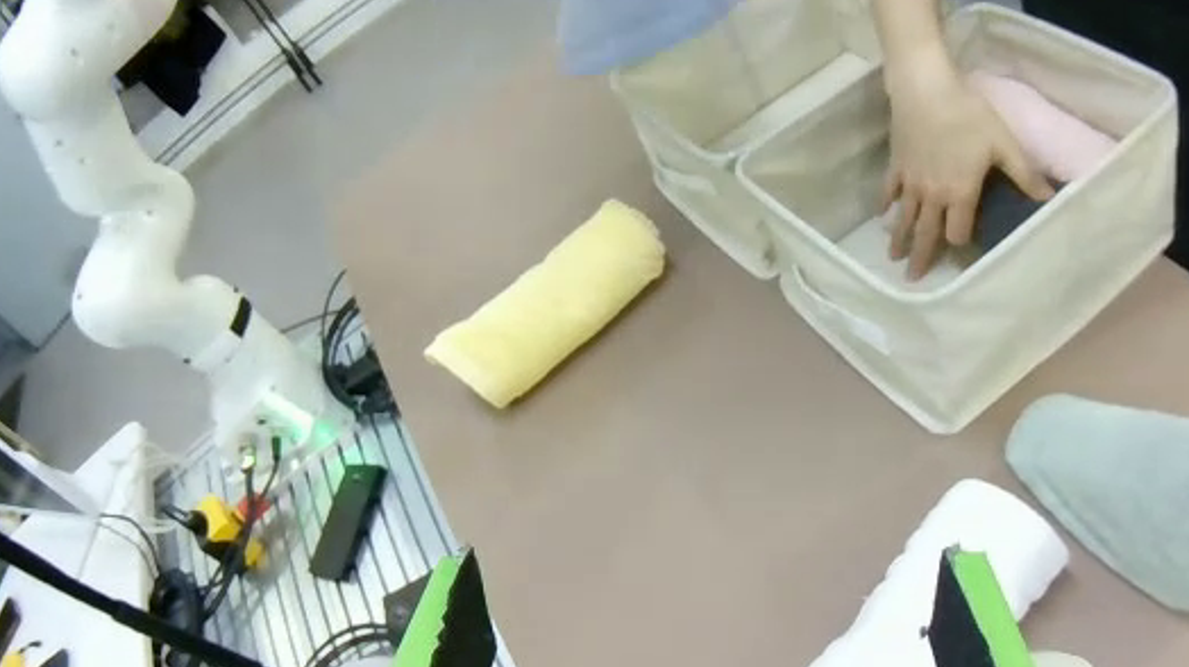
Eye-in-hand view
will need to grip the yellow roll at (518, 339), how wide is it Approximately 7.9cm
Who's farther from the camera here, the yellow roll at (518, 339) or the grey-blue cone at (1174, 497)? The yellow roll
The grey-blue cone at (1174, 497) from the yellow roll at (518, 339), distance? Approximately 52.6cm
